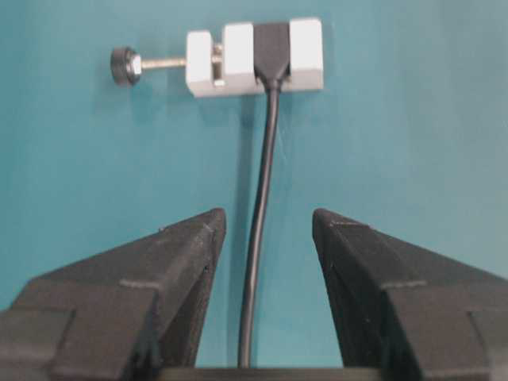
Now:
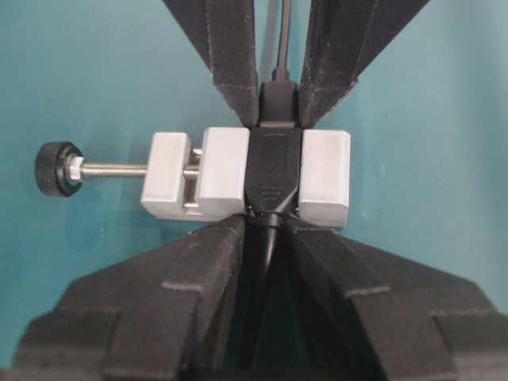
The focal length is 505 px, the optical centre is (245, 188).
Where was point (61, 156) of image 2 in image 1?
[127, 57]
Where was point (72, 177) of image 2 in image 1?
[136, 71]
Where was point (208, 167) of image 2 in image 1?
[227, 52]
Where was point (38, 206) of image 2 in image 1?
[110, 97]
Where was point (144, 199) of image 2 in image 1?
[187, 81]
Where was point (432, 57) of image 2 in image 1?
out of view
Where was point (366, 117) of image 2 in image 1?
[335, 11]
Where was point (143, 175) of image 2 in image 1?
[184, 66]
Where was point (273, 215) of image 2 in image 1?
[274, 80]
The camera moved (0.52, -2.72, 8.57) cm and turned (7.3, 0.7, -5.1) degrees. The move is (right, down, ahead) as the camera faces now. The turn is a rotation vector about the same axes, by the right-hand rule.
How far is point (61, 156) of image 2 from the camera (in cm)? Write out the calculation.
In image 1: (127, 57)
Lens distortion: small
Without the rotation = (127, 57) rotated by (-7.3, -0.7, 5.1) degrees = (133, 114)
Shift in x = 133 - 61 = 72 px
Pixels from centre = 133 - 245 = -112 px
Depth = (focal length · move right - pixels from centre · move ahead) / shift = (505 · 0.52 - (-112) · 8.57) / 72 = (262.6 - (-959.84)) / 72 = 1222.44 / 72 = 17.0 cm
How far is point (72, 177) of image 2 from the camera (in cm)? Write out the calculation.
In image 1: (136, 71)
Lens distortion: small
Without the rotation = (136, 71) rotated by (-7.3, -0.7, 5.1) degrees = (140, 128)
Shift in x = 140 - 72 = 68 px
Pixels from centre = 140 - 245 = -105 px
Depth = (focal length · move right - pixels from centre · move ahead) / shift = (505 · 0.52 - (-105) · 8.57) / 68 = (262.6 - (-899.85)) / 68 = 1162.45 / 68 = 17.1 cm
